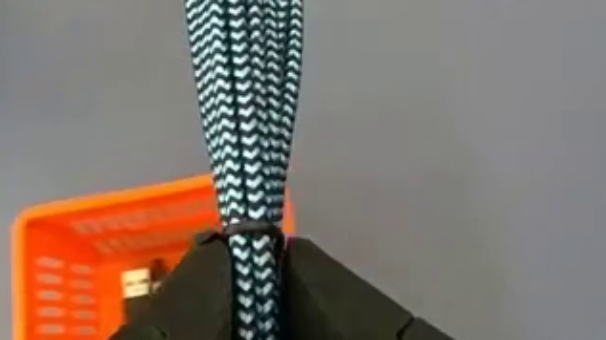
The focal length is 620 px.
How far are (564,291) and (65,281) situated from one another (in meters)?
0.216

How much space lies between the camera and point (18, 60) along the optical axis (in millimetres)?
338

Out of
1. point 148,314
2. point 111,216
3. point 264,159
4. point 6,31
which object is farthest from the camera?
point 6,31

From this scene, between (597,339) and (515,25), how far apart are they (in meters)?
0.148

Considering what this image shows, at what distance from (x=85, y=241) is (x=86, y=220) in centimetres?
2.4

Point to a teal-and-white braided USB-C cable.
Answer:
[241, 16]

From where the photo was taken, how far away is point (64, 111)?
1.070 feet

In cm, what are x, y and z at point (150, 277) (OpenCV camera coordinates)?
(-7.2, 5.1, 28.3)

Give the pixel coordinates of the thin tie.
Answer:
[249,226]

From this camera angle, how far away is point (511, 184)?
0.301m

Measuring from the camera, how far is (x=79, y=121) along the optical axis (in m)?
0.324

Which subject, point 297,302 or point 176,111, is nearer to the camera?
point 297,302

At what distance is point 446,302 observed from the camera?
28.7 centimetres

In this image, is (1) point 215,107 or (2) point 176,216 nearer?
(1) point 215,107

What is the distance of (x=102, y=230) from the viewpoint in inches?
10.29

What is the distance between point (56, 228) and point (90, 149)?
2.94 inches

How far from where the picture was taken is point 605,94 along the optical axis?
309 mm

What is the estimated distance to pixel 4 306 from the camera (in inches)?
11.63

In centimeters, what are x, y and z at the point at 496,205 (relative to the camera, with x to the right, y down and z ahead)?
(8.5, 1.6, 29.9)
